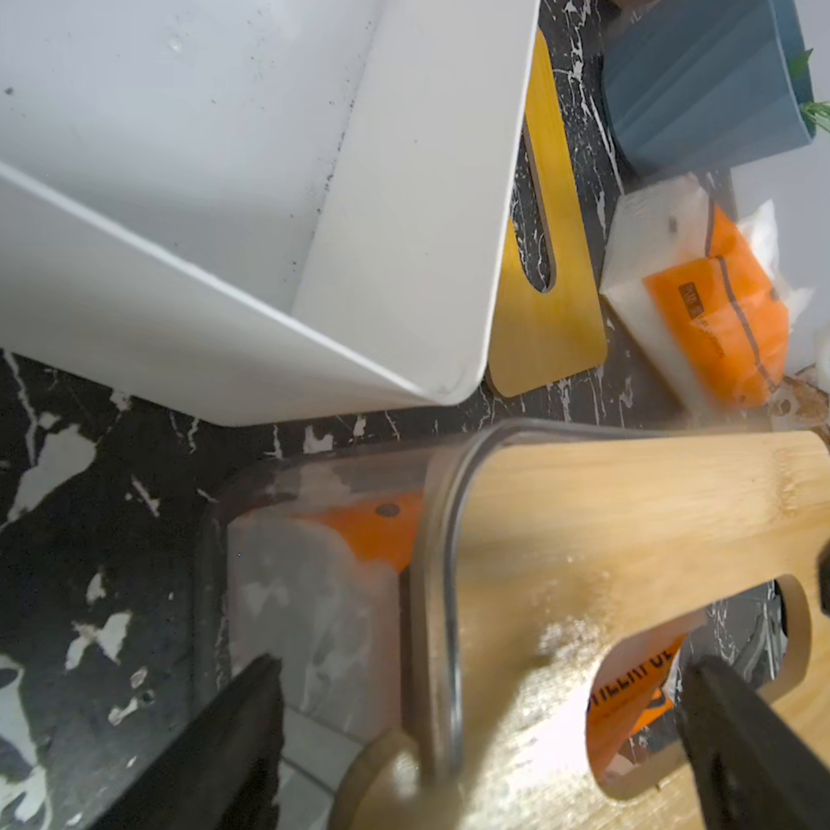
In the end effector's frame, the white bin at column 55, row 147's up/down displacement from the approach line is 7.5cm up.
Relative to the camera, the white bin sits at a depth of 14.0cm.
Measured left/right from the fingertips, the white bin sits 11.3cm left.
